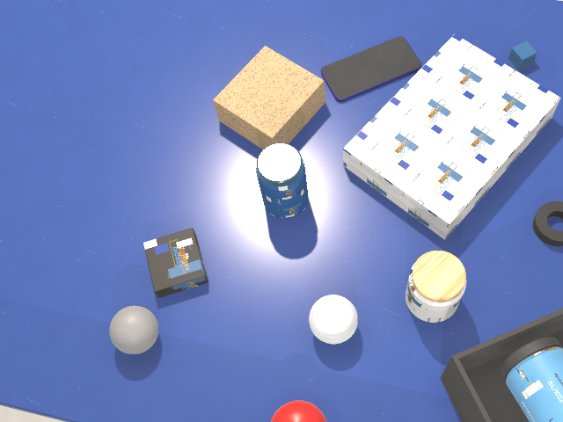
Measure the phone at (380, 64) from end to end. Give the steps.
Actual span ≈ 15.5 cm
Edge pixels: (328, 86), (413, 51)
Span in the image = √((413 - 328)² + (86 - 51)²) = 92 px
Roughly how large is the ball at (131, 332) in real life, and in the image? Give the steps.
Actual span ≈ 6.4 cm
Edge pixels: (116, 347), (151, 313)
Span in the image = √((151 - 116)² + (347 - 313)²) = 49 px
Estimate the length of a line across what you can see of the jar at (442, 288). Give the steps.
Actual span ≈ 7.1 cm
Edge pixels: (409, 277), (462, 295)
Span in the image = √((462 - 409)² + (295 - 277)²) = 56 px
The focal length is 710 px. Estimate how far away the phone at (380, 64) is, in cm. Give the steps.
Distance from the camera = focal length × actual span / span in the image = 710 × 15.5 / 92 = 119.6 cm
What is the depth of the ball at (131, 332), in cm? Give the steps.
Distance from the camera = focal length × actual span / span in the image = 710 × 6.4 / 49 = 92.7 cm
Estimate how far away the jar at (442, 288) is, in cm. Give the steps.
Distance from the camera = focal length × actual span / span in the image = 710 × 7.1 / 56 = 90.0 cm
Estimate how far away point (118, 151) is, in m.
1.151
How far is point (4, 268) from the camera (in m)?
1.078
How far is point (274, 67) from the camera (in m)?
1.122
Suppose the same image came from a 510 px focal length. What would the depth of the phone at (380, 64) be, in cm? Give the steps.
Distance from the camera = focal length × actual span / span in the image = 510 × 15.5 / 92 = 85.9 cm
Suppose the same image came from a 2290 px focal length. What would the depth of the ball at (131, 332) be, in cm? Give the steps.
Distance from the camera = focal length × actual span / span in the image = 2290 × 6.4 / 49 = 299.1 cm
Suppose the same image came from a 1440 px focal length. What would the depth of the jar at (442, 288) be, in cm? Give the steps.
Distance from the camera = focal length × actual span / span in the image = 1440 × 7.1 / 56 = 182.6 cm
